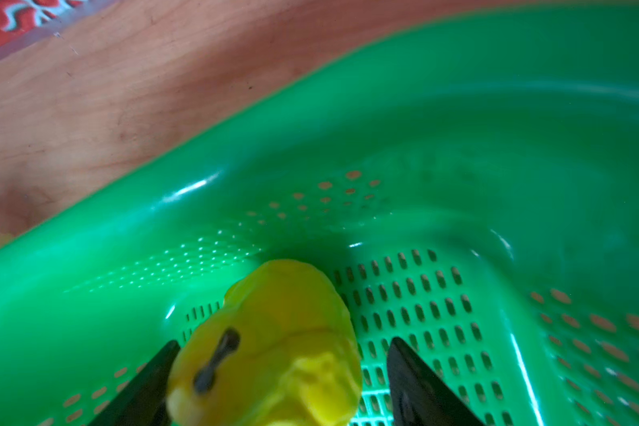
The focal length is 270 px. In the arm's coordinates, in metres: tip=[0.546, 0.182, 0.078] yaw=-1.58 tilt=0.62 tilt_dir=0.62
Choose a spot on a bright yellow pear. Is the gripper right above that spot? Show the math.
Bright yellow pear: at (272, 353)
Going straight down, the gripper lands at: (287, 354)
Offset right in the image: about -0.001 m
Offset up in the image: about 0.004 m
Image right, in the arm's axes = (cos(yaw), sin(yaw)) = (cos(-1.58), sin(-1.58)) = (-0.009, -1.000)
Image up, in the arm's axes = (-sin(yaw), cos(yaw)) = (1.000, -0.009)
Move = offset right * image right + offset up * image up = -0.001 * (-0.009, -1.000) + 0.004 * (1.000, -0.009) = (0.004, 0.001) m
Target = tip + move = (0.546, 0.182) + (0.004, 0.001) = (0.550, 0.183) m
Distance to move = sqrt(0.004^2 + 0.001^2) = 0.004 m
Lined up (within 0.02 m)? 0.004 < 0.02, so yes
